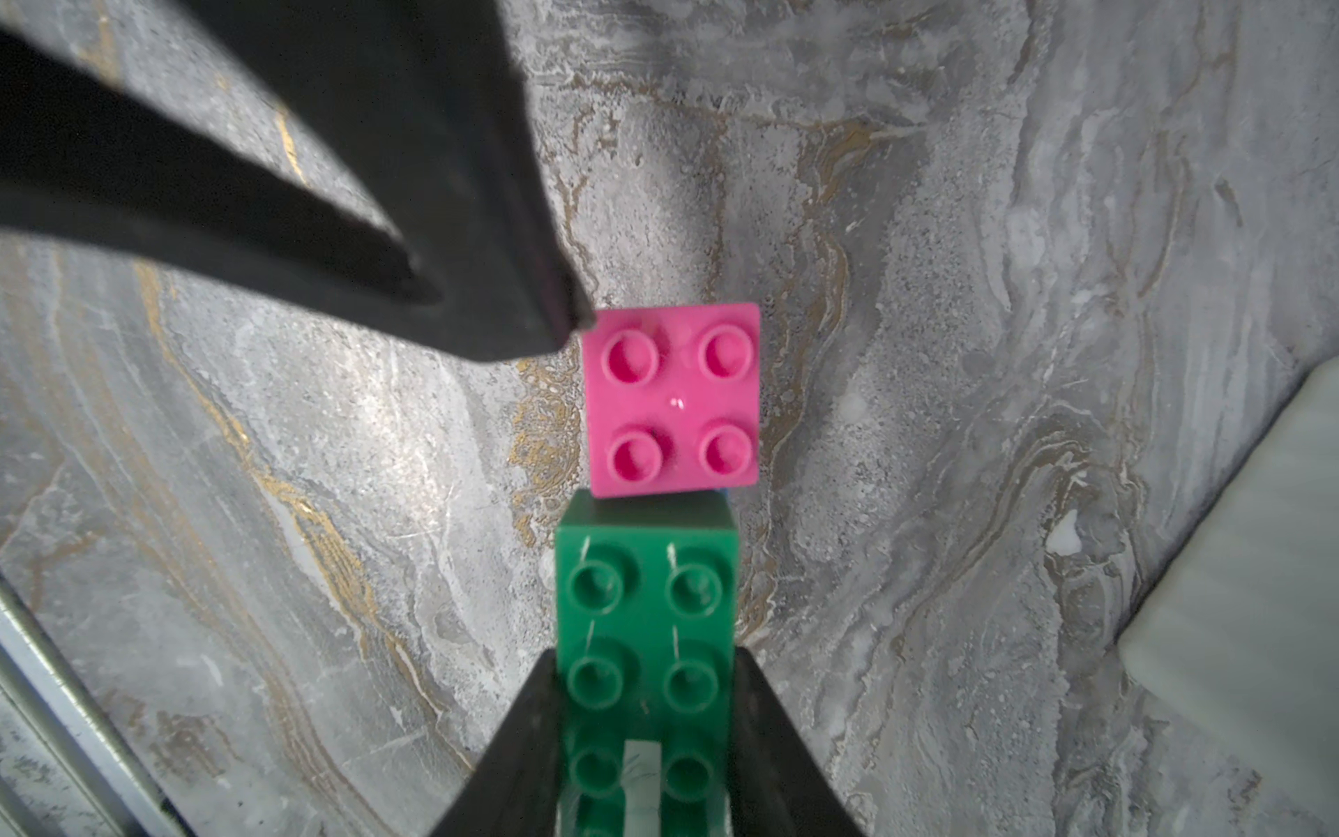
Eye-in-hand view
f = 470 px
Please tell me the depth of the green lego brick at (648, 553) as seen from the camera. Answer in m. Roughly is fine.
Around 0.08 metres.

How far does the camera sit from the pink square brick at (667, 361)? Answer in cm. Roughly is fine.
Around 8 centimetres.

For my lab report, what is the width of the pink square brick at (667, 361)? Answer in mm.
Around 30 millimetres.

